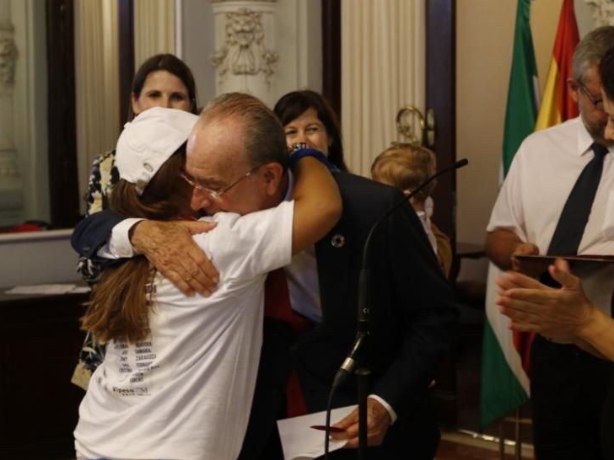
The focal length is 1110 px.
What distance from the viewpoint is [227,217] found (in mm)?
1980

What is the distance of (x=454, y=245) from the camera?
230 inches

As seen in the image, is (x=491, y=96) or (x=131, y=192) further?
(x=491, y=96)

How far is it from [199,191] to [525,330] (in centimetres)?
65

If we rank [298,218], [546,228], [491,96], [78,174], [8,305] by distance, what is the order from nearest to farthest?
[298,218] → [546,228] → [8,305] → [78,174] → [491,96]

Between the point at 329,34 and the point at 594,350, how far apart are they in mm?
4359

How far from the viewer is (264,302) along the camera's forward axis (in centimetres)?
215

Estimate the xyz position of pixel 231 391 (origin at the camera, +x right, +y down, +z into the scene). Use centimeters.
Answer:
(-13, 28, 192)

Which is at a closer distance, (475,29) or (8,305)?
(8,305)

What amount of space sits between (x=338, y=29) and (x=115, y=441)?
15.5 feet

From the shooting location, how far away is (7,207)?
573 cm

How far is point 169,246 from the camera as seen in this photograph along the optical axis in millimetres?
1934

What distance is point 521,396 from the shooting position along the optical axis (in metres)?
4.80

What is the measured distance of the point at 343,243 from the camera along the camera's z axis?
215cm

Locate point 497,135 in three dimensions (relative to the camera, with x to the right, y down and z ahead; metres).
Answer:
(1.43, -0.71, 8.34)

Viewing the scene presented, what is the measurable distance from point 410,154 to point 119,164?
108 inches

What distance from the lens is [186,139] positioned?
2064 mm

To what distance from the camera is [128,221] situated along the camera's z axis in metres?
2.12

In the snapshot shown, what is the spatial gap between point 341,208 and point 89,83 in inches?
169

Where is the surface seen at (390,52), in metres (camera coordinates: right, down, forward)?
(0.44, -0.93, 5.82)

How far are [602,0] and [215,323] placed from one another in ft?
10.7

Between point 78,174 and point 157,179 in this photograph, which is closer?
point 157,179

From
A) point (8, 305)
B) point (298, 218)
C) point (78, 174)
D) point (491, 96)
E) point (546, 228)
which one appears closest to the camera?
point (298, 218)
